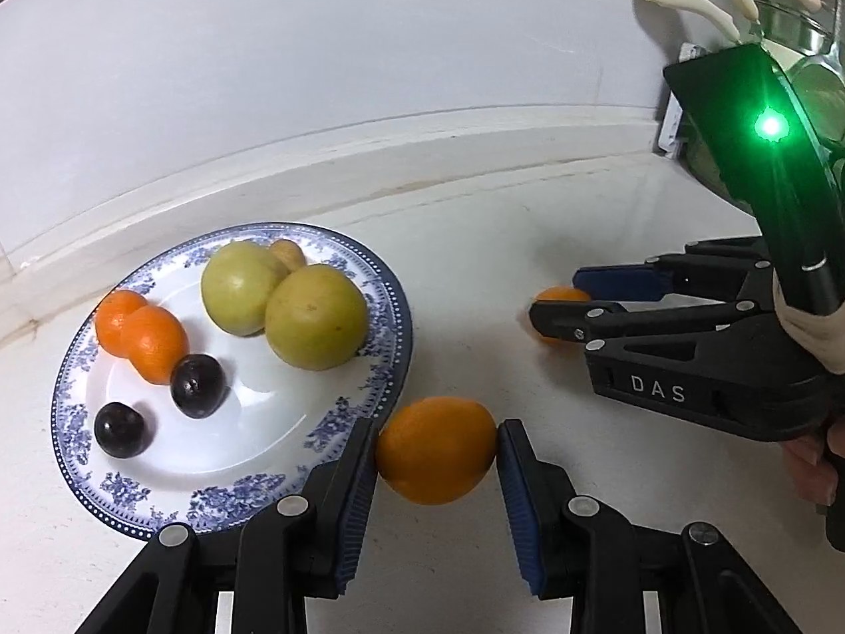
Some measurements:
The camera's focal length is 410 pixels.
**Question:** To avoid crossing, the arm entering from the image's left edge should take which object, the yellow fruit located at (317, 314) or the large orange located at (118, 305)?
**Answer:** The large orange.

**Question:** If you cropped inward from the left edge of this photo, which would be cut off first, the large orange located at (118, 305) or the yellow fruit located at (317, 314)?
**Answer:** The large orange.

